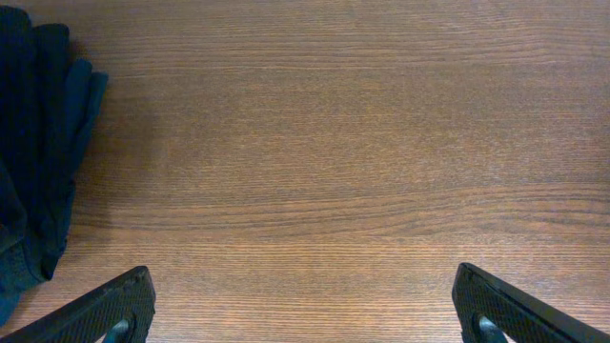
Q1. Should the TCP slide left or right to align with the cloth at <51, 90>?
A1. left

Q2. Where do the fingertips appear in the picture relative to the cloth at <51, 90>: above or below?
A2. below

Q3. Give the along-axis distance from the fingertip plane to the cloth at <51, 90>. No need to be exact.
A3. 21 centimeters

